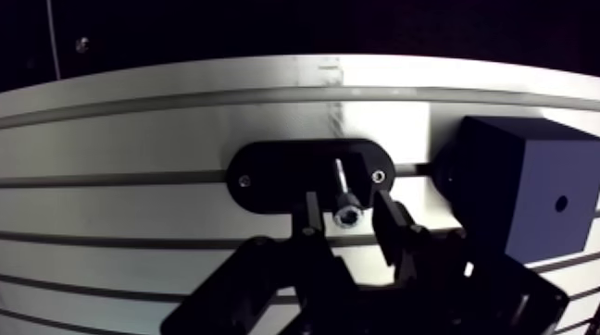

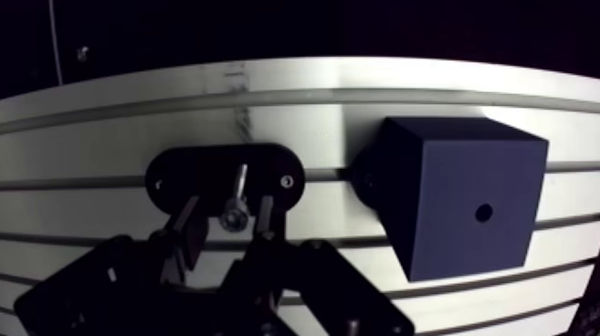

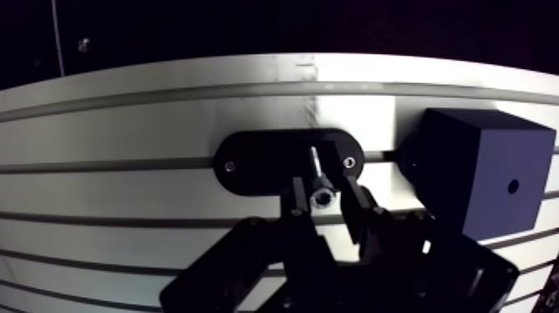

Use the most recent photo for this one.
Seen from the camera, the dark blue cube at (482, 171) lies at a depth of 15.5 cm.
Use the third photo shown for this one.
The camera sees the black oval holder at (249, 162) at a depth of 21.4 cm.
